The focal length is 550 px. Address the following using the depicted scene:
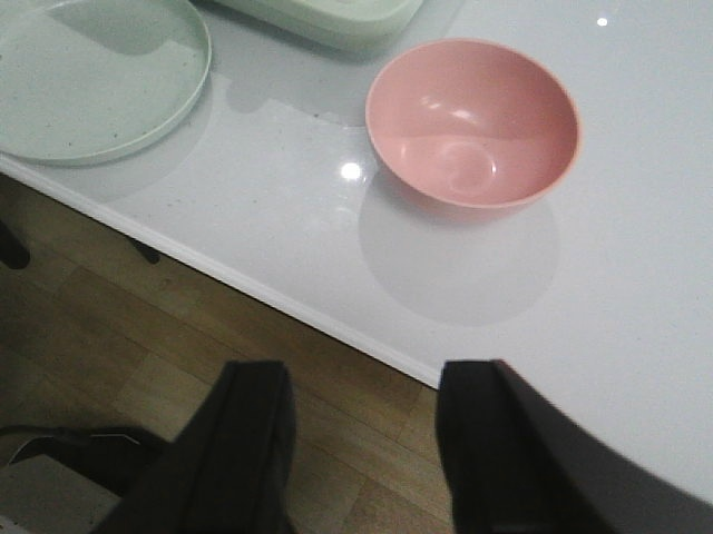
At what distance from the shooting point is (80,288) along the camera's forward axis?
116.9 cm

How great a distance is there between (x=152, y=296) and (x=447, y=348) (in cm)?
95.9

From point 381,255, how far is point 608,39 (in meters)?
0.283

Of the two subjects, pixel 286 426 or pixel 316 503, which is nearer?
pixel 286 426

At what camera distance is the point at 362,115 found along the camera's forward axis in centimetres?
41.8

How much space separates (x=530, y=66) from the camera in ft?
1.254

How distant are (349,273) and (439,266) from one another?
61 mm

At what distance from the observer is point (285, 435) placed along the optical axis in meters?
0.102

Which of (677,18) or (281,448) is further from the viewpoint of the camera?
(677,18)

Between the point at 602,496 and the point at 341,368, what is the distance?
1066 millimetres

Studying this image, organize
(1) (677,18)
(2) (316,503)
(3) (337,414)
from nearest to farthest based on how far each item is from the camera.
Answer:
1. (1) (677,18)
2. (2) (316,503)
3. (3) (337,414)

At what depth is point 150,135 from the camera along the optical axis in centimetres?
37.3

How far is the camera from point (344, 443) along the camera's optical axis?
1.054 metres

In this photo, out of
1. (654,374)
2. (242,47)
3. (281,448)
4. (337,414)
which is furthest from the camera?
(337,414)

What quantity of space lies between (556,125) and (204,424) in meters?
0.341

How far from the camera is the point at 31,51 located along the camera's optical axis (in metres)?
0.422

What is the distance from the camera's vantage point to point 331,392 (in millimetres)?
1094

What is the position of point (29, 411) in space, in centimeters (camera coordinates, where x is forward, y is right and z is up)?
(106.0, -62.0, -30.1)

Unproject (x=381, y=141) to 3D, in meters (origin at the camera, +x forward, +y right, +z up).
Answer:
(0.367, 0.019, 0.075)

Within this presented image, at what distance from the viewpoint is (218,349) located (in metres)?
1.122

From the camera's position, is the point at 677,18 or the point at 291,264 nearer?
the point at 291,264

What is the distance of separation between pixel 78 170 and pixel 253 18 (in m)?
0.187

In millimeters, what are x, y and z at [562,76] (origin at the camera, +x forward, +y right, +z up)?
(444, 168, 143)
